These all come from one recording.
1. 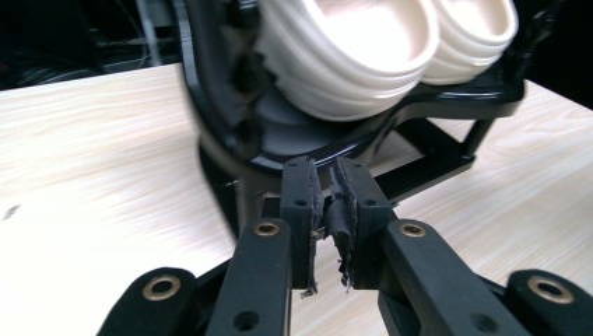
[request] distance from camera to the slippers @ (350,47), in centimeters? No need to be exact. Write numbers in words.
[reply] fifteen centimetres
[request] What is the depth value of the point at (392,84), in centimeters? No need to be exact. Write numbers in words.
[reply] sixteen centimetres
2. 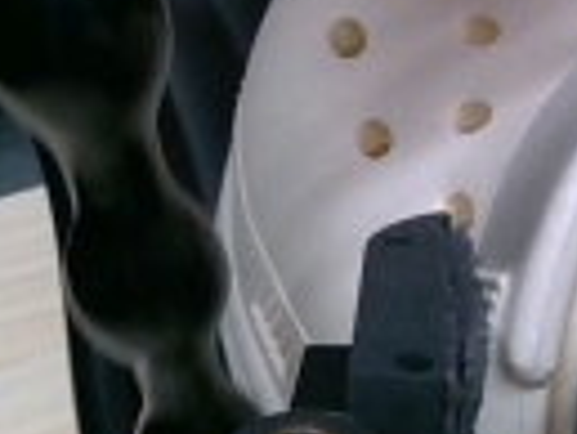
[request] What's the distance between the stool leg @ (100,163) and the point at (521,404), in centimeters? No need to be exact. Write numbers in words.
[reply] four centimetres
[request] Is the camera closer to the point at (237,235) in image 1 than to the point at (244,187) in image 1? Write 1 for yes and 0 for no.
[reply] 0
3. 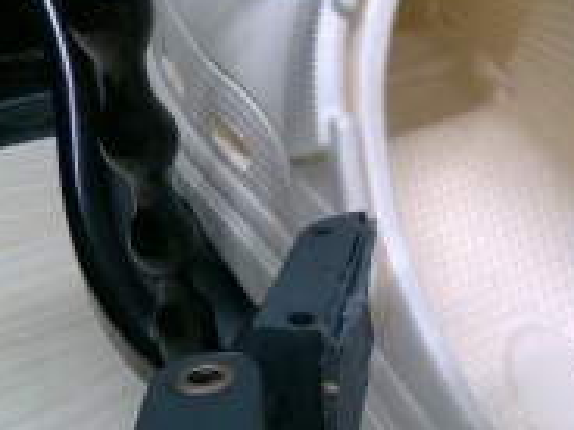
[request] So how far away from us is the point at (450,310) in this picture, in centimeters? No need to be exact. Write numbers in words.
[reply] sixteen centimetres
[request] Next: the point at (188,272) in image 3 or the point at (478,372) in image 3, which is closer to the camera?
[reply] the point at (478,372) in image 3
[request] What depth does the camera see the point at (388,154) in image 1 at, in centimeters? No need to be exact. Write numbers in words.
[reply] thirty-four centimetres
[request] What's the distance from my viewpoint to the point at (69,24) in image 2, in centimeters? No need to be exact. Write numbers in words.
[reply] eight centimetres
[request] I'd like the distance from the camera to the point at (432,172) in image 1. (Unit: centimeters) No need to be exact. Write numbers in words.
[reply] thirty centimetres
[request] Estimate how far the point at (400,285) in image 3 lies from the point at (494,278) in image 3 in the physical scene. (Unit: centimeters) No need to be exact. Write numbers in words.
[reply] five centimetres
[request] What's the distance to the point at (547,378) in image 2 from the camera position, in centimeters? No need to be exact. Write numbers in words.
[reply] eight centimetres
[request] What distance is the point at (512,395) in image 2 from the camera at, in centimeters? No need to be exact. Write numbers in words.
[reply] eight centimetres
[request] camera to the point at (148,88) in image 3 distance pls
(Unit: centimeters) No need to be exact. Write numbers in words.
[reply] fifteen centimetres
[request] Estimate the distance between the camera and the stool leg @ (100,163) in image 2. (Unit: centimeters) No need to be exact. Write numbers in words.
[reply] nine centimetres
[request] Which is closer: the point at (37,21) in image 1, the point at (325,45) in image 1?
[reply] the point at (325,45) in image 1
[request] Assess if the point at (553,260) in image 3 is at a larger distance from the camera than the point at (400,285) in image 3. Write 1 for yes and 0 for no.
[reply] 1
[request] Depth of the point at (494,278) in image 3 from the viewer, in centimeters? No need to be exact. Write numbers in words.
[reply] seventeen centimetres
